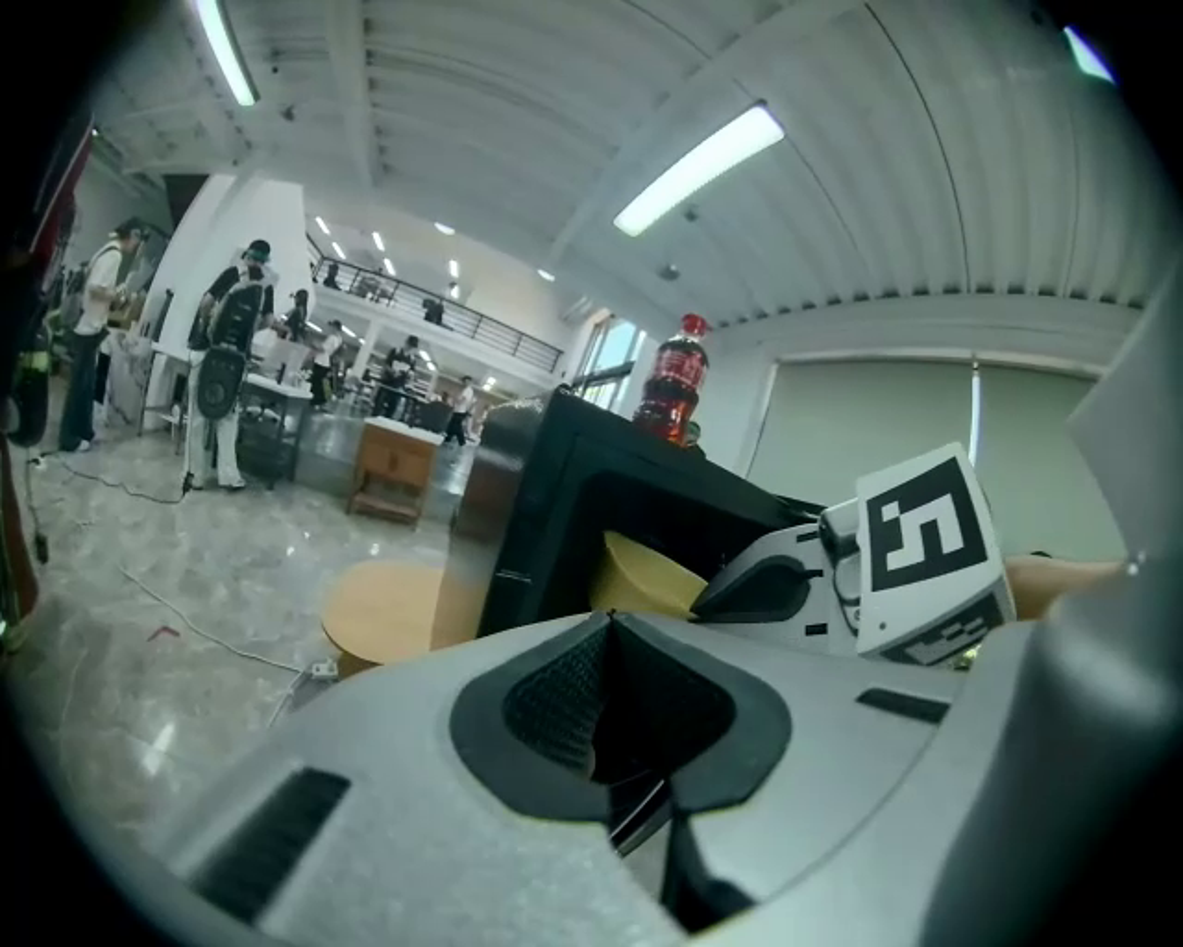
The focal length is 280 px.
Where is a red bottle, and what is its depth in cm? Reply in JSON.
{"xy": [671, 376], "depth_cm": 26.4}
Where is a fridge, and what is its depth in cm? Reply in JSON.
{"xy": [555, 502], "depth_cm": 16.4}
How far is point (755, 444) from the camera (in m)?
2.363
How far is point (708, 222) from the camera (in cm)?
150.7
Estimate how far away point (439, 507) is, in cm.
255.0
